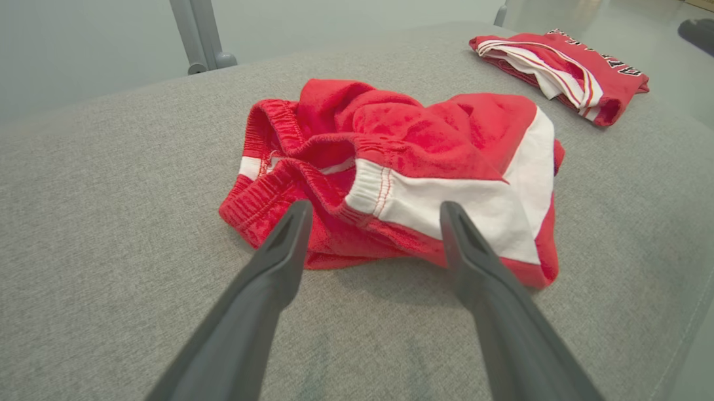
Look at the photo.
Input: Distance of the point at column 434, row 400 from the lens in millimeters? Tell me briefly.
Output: 159 mm from the camera.
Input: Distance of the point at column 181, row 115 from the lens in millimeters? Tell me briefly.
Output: 288 mm from the camera.
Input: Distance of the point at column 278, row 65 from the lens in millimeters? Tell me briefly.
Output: 379 mm from the camera.
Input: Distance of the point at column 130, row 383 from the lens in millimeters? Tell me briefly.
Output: 148 mm from the camera.
